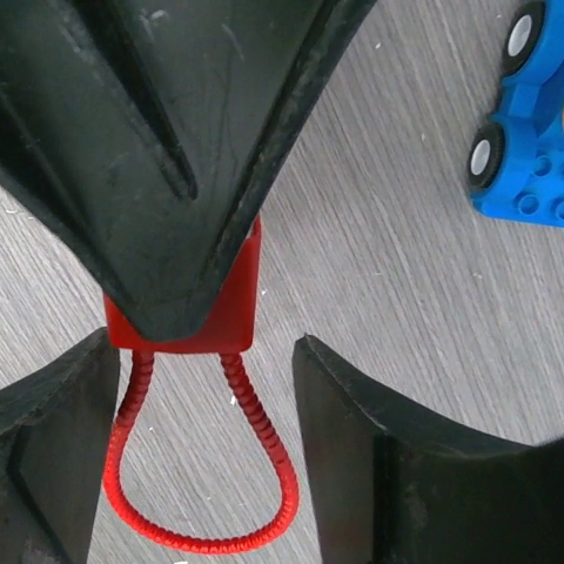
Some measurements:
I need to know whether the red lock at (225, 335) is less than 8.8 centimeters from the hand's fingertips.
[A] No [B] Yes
B
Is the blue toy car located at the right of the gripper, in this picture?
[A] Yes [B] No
A
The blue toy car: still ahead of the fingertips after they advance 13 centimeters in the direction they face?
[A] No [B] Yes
A
